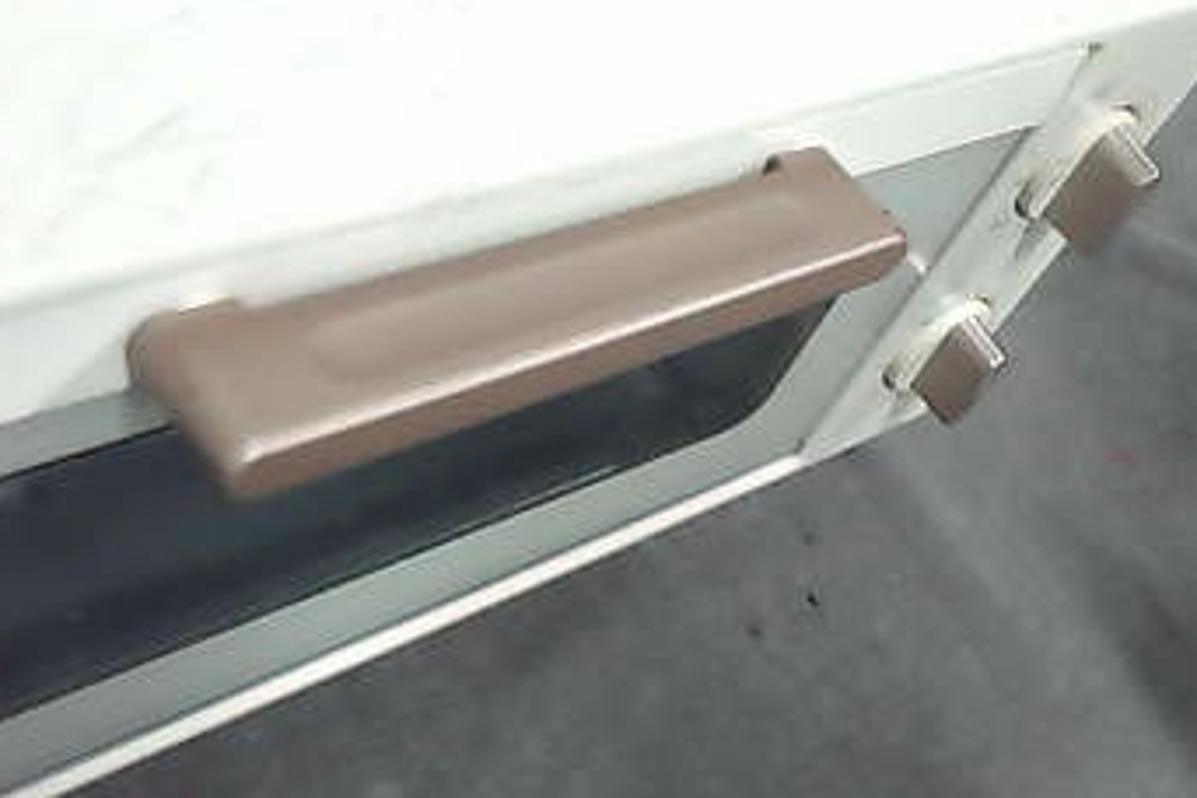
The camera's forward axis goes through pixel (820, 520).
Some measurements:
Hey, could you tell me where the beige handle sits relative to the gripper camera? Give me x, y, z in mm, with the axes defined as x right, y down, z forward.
(-74, -18, 222)

